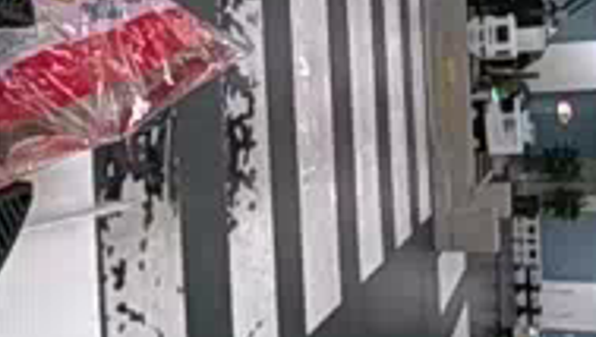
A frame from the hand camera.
What's the depth of the surface at (386, 42) in this frame? A rough figure will do. Tell me briefly. -> Looks like 16 ft.
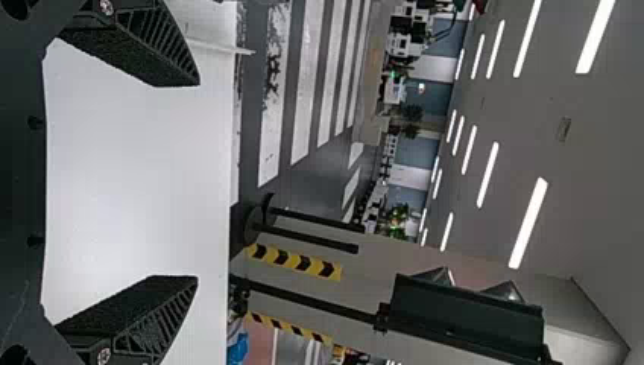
What's the depth of the surface at (453, 169) in this frame? A rough figure will do. Tell me briefly. -> Looks like 32 ft.
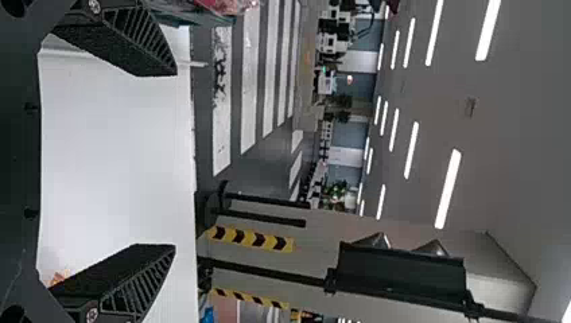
What's the depth of the surface at (159, 88) in this frame? A rough figure will do. Tell me briefly. -> Looks like 2 ft.
